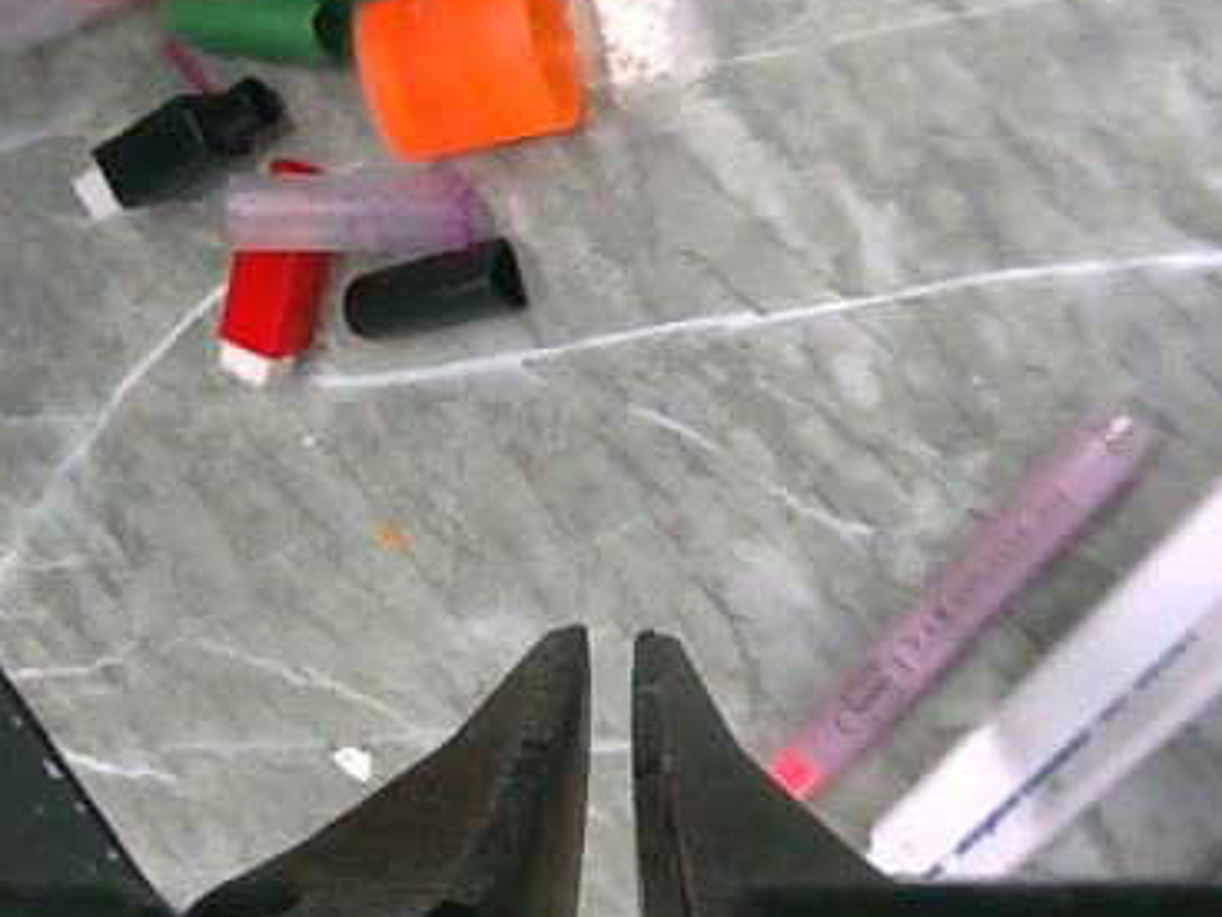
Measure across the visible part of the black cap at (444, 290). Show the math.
Actual size ≈ 3.3 cm
Endpoints: (344, 315), (521, 271)
Apparent size = √((521 - 344)² + (315 - 271)²) = 182 px
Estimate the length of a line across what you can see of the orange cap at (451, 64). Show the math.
Actual size ≈ 3.4 cm
Endpoints: (366, 88), (571, 32)
Apparent size = √((571 - 366)² + (88 - 32)²) = 213 px
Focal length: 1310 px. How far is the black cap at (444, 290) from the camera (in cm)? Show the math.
Distance from the camera = focal length · actual size / apparent size = 1310 · 3.3 / 182 = 23.8 cm
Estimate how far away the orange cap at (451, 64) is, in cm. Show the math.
Distance from the camera = focal length · actual size / apparent size = 1310 · 3.4 / 213 = 20.9 cm
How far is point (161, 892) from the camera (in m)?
0.302
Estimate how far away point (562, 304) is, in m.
0.225
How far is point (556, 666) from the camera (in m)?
0.142
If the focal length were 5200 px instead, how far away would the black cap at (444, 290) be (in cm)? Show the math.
Distance from the camera = focal length · actual size / apparent size = 5200 · 3.3 / 182 = 94.3 cm
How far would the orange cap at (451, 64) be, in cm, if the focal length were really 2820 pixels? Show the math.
Distance from the camera = focal length · actual size / apparent size = 2820 · 3.4 / 213 = 45.0 cm
